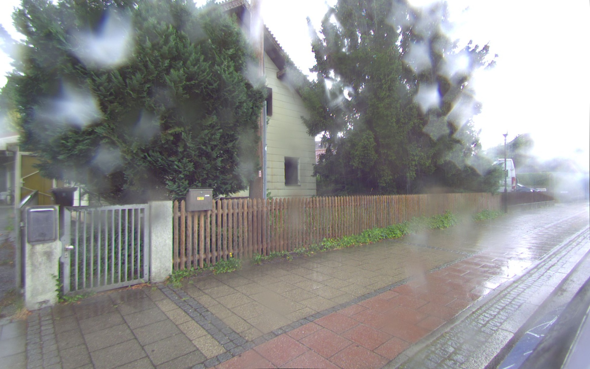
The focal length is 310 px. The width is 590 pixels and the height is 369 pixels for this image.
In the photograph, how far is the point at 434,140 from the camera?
924 centimetres

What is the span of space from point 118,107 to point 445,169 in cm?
1199

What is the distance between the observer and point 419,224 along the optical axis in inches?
343

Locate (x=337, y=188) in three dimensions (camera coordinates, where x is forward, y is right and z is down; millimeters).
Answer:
(15455, 2363, 352)

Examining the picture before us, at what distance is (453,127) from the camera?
929cm

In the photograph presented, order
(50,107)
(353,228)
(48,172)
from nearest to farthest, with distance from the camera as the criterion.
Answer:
(50,107) → (48,172) → (353,228)

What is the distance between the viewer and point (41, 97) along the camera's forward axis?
162 inches

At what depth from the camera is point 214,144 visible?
16.2 ft

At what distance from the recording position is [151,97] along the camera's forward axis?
13.3ft

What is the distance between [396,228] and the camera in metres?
7.95

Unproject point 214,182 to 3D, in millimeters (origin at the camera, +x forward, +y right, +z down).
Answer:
(5103, -1282, 19)

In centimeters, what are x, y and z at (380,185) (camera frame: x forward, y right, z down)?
(1114, 326, 17)

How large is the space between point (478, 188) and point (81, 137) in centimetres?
1478

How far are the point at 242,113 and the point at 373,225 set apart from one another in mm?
4418

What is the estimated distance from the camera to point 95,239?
580 cm

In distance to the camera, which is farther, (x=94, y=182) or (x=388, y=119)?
(x=388, y=119)

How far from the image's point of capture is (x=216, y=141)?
477cm

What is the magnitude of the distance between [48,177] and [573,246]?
10.5 metres

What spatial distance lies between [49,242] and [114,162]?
2.44 metres

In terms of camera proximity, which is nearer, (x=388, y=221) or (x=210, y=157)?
(x=210, y=157)

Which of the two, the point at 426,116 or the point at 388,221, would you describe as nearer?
the point at 388,221

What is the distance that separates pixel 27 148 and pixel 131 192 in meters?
1.73

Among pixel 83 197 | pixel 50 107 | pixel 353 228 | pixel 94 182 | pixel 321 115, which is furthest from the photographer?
pixel 321 115
